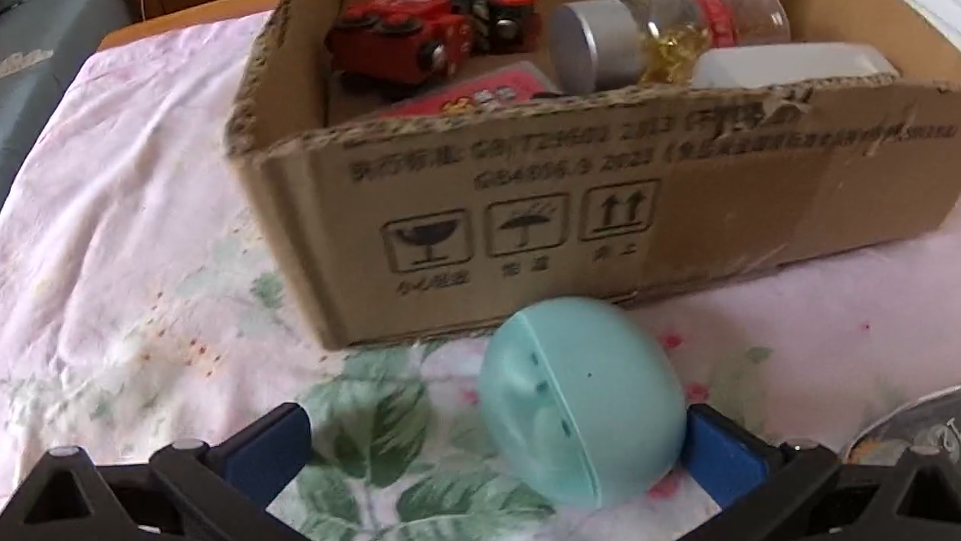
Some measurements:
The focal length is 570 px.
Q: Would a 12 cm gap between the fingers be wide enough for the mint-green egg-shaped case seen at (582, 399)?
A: Yes
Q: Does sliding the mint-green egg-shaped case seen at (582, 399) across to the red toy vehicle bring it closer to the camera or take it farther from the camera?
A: Farther
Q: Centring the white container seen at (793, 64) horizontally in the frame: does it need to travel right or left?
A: Left
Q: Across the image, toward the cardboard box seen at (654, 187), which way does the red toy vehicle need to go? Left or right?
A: Right
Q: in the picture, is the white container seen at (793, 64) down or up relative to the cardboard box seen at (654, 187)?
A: Up
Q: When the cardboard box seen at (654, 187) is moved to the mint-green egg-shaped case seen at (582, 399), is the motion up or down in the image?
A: Down
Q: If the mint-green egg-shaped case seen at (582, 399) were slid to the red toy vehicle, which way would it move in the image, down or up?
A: Up
